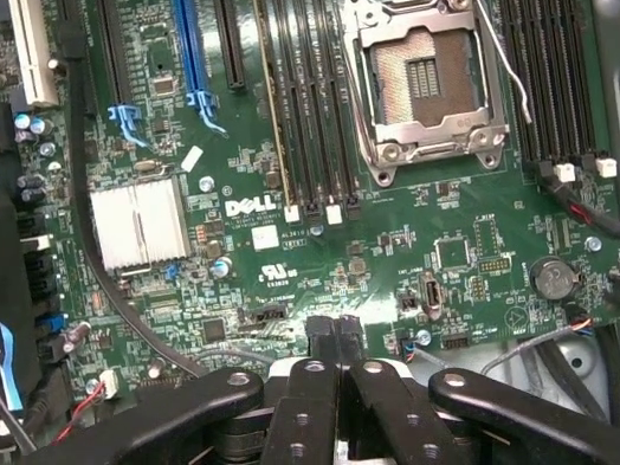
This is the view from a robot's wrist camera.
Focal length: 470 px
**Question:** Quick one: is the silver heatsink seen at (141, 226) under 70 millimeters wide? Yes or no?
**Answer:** Yes

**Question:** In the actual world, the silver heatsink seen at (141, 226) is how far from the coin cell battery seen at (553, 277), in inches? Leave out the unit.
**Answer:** 8.5

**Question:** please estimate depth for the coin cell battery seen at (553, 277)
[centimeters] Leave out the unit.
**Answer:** 24.0

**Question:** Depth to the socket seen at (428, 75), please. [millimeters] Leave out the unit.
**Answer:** 241

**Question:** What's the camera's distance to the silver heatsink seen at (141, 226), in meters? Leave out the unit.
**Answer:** 0.242

